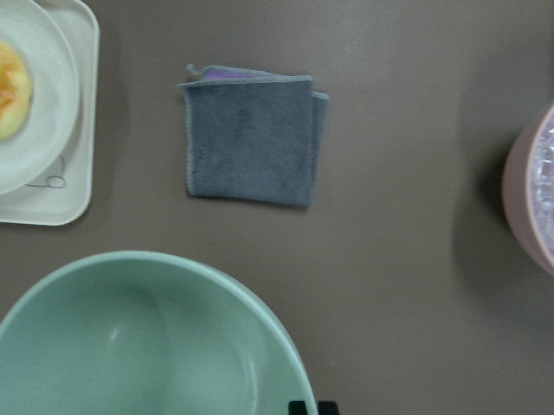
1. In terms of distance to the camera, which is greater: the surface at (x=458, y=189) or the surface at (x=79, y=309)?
The surface at (x=458, y=189)
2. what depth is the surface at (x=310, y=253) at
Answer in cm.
40.4 cm
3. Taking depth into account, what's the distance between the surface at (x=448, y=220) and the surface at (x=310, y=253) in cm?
14.6 cm
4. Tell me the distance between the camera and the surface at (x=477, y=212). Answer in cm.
40.9 cm
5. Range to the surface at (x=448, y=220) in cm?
40.9 cm
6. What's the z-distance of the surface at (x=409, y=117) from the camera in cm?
40.6 cm
